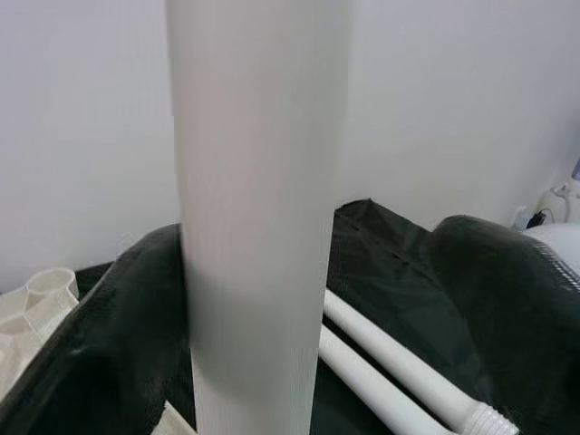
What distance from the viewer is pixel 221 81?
0.06m

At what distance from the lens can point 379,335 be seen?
1.516 ft

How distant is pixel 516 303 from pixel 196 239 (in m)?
0.06

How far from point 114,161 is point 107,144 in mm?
24

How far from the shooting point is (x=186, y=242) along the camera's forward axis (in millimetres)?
77

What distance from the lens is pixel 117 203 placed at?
494 millimetres

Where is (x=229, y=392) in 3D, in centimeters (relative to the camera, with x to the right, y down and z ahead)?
(-1.5, 4.2, 8.7)

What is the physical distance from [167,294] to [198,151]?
0.092 ft

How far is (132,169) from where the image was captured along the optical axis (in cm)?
49.1

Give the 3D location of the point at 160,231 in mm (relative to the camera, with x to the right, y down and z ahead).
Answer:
(-30, 3, 84)

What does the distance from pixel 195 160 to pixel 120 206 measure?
48.0 cm

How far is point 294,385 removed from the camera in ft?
0.29

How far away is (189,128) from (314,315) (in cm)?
4.8

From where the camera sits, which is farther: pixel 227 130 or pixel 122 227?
pixel 122 227

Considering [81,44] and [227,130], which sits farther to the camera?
[81,44]

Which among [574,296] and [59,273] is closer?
[574,296]

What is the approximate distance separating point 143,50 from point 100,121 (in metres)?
0.10

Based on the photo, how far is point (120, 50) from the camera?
0.43 metres

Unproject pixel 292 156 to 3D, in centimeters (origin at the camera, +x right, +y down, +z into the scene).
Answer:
(0.0, -1.1, 6.5)

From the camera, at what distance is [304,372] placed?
89 mm

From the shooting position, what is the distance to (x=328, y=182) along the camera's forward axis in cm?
7.1
